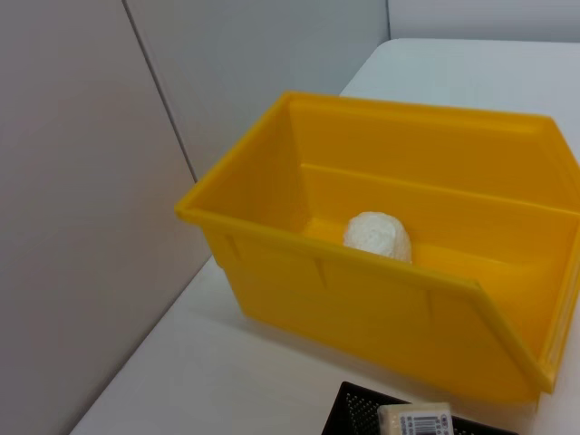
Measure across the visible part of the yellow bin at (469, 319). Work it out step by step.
Real span ~ 17.1 cm
Edges: (366, 358), (390, 102)
Apparent span = sqrt((390 - 366)**2 + (358 - 102)**2) = 257 px
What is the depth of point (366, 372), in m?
0.363
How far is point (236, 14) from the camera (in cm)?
44.1
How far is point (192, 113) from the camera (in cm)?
41.5
